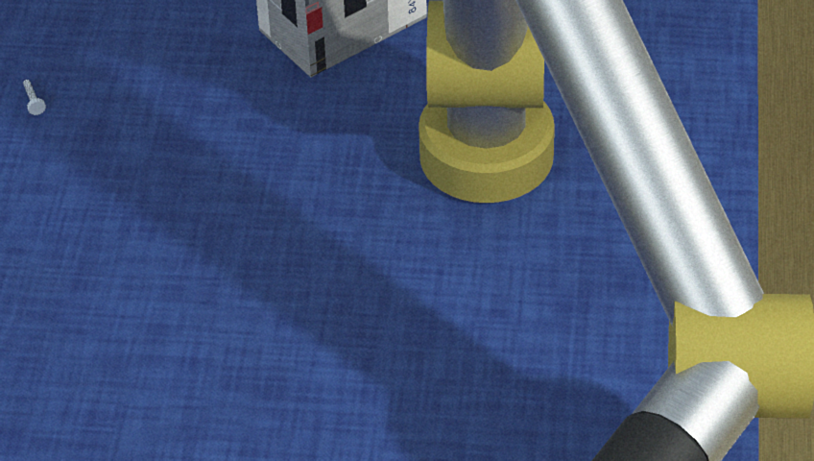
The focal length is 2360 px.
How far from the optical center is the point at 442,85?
57.40 inches

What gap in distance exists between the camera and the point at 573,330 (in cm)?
144.3

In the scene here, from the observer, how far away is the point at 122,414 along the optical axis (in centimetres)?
140.7

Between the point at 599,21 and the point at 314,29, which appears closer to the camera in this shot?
the point at 599,21

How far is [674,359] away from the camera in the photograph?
1.242 meters

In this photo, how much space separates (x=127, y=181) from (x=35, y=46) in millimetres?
154

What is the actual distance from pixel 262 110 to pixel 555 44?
1.246 feet

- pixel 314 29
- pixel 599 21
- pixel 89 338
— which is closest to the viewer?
pixel 599 21

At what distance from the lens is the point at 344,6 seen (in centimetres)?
158.5

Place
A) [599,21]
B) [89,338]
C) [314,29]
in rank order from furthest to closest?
[314,29] → [89,338] → [599,21]

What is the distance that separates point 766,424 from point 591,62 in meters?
1.071

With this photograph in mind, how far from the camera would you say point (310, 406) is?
1.407 meters

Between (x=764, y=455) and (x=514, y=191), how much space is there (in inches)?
31.29

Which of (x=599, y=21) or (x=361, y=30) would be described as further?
(x=361, y=30)

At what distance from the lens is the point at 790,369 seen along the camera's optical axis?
1226mm

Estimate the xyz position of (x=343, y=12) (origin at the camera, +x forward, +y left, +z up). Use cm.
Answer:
(158.8, 4.3, 14.7)

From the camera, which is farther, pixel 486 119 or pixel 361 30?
pixel 361 30

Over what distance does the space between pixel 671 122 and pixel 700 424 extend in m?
0.162

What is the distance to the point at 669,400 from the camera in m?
1.215

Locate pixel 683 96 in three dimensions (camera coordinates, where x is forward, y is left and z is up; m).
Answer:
(1.585, -0.186, 0.090)

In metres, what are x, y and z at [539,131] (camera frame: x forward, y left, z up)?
(1.515, -0.085, 0.064)

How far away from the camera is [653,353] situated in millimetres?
1428

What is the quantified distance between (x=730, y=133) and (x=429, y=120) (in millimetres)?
203
